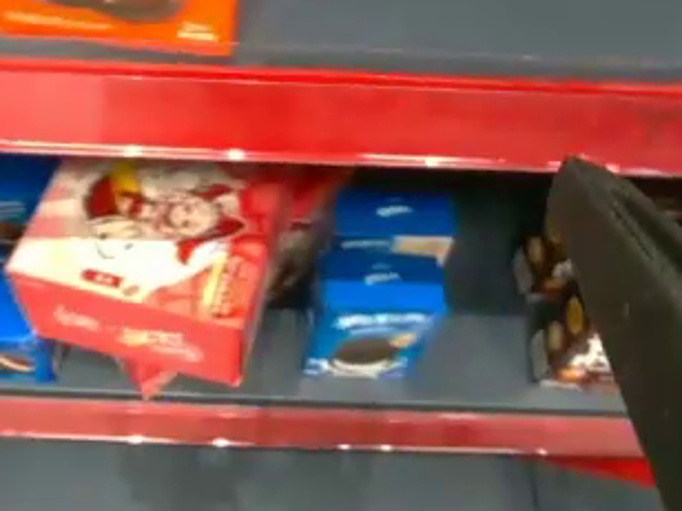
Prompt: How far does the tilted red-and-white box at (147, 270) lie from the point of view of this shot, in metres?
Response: About 0.430 m

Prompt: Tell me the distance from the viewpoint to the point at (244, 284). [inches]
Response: About 17.2 in

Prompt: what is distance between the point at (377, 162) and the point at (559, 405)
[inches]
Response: About 16.9 in

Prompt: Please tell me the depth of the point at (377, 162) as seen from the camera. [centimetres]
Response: About 32.2 cm

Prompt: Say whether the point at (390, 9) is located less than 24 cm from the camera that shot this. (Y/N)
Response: N

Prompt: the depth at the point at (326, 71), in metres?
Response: About 0.292 m

